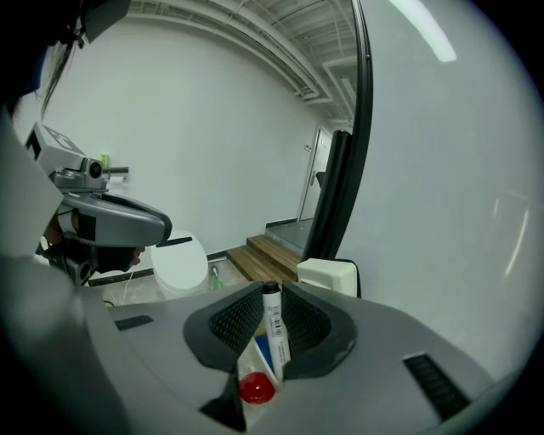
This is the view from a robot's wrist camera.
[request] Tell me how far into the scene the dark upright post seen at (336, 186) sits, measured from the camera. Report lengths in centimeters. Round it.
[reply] 12 cm
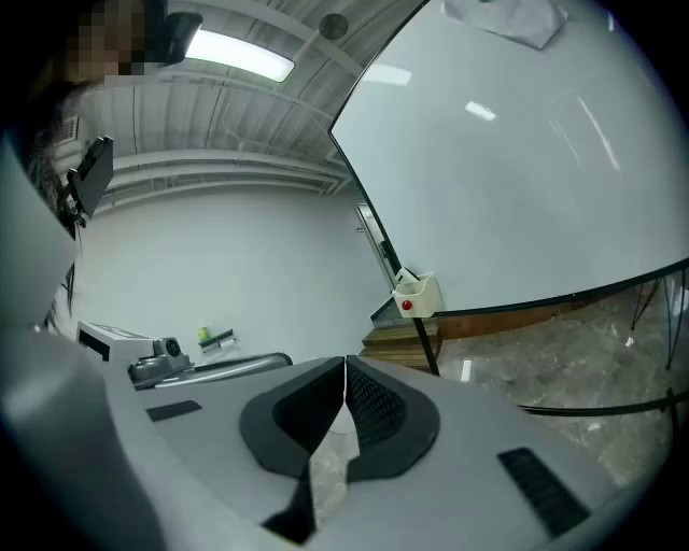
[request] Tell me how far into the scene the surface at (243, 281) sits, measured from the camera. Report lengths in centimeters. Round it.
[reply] 142 cm
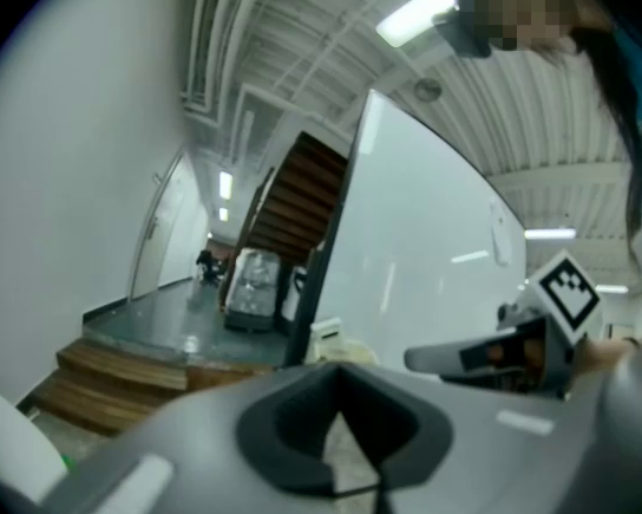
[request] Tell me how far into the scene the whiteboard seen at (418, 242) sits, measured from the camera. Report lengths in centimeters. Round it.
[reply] 44 cm
